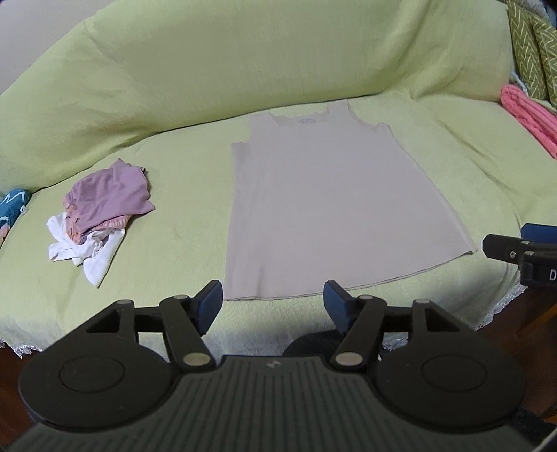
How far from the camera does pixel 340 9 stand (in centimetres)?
48.2

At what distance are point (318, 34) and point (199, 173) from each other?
47.0 centimetres

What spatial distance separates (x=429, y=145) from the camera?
49.0 centimetres

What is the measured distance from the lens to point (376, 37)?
54.4 cm

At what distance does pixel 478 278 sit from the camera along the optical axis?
27.9cm

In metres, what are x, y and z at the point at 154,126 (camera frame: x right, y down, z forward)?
(-0.362, -0.285, 0.685)

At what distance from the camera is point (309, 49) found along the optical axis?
0.570 metres

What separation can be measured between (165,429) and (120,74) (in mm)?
793

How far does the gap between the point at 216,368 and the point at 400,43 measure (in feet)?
2.720

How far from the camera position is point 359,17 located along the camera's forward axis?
49.8 cm

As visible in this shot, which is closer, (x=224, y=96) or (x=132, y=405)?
(x=132, y=405)

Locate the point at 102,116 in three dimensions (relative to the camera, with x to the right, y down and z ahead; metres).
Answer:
(-0.522, -0.319, 0.612)

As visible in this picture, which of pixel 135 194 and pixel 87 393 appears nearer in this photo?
pixel 87 393

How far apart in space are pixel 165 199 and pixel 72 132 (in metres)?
0.543

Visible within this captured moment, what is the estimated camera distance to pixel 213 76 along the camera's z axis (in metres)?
0.595

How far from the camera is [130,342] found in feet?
0.197

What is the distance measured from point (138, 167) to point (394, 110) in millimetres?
684

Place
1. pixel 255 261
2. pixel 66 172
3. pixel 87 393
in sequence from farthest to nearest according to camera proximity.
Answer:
pixel 66 172 → pixel 255 261 → pixel 87 393

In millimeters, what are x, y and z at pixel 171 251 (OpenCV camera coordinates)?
(-163, 47, 385)

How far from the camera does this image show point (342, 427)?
0.037 m

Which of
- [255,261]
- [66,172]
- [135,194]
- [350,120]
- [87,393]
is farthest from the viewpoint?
[66,172]

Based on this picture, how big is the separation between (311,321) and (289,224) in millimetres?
150
